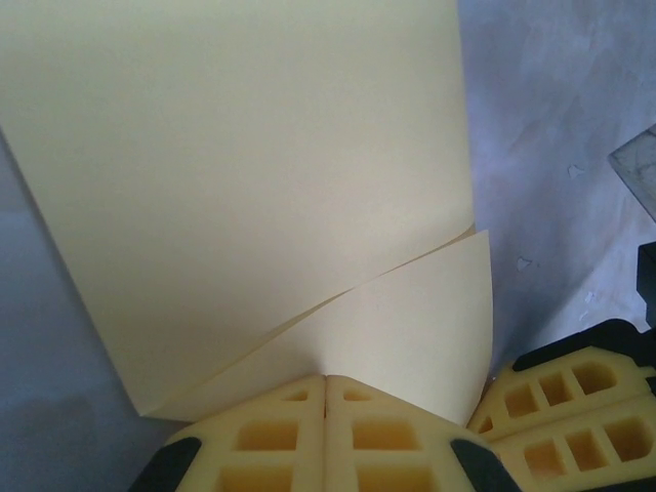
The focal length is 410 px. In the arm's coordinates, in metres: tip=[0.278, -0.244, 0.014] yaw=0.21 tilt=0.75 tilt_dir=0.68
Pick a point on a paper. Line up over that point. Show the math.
Paper: pixel (256, 186)
Spot straight below the gripper: (317, 392)
Gap right in the image ~ -0.016 m
Gap up in the image ~ 0.048 m
Image right, in the arm's axes = (cos(yaw), sin(yaw)) = (cos(0.21), sin(0.21)) = (0.978, 0.208)
Image up, in the arm's axes = (-sin(yaw), cos(yaw)) = (-0.208, 0.978)
Move = gap right * image right + gap up * image up = -0.016 * (0.978, 0.208) + 0.048 * (-0.208, 0.978) = (-0.026, 0.044) m
Goal = tip + move = (0.278, -0.244) + (-0.026, 0.044) = (0.252, -0.200) m
Distance to move = sqrt((-0.026)**2 + 0.044**2) = 0.051 m
Lined up before the move (within 0.02 m)? 0.051 >= 0.02, so no
